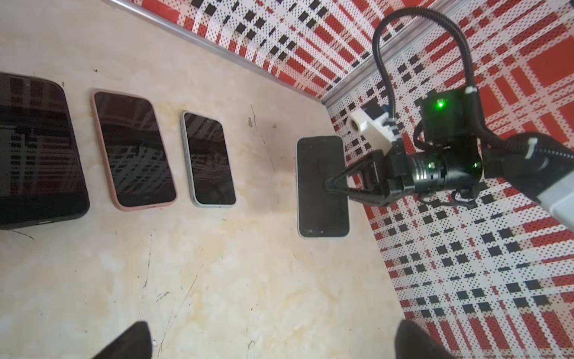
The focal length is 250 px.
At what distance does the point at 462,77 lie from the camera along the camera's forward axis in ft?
2.181

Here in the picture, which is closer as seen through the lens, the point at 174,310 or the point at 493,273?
the point at 174,310

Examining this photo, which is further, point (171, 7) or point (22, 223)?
point (171, 7)

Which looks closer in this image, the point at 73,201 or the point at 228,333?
the point at 73,201

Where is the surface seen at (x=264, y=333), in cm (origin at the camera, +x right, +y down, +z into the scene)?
(-3.2, 20.4, 34.4)

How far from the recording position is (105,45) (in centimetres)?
35.4

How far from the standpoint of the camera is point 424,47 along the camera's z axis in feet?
2.374

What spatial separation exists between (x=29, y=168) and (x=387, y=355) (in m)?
0.657

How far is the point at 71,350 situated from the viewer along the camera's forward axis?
0.666 feet

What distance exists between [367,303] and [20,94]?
2.100ft

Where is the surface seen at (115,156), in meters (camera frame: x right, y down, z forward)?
(-0.205, -0.026, 0.290)

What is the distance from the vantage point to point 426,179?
338 millimetres

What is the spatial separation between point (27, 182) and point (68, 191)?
0.031 metres

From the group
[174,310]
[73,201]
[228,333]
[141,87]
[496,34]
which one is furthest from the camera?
[496,34]

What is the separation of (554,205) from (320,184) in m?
0.257

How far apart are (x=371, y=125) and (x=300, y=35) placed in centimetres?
38.9

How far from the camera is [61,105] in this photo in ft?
0.888

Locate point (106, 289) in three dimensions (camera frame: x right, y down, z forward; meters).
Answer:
(-0.182, 0.104, 0.238)

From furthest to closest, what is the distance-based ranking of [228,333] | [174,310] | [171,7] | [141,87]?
[171,7], [141,87], [228,333], [174,310]

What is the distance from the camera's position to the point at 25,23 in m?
0.289

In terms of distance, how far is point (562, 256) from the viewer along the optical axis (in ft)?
1.766

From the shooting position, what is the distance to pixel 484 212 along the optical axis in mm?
622

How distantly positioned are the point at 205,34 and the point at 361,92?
1.648 feet
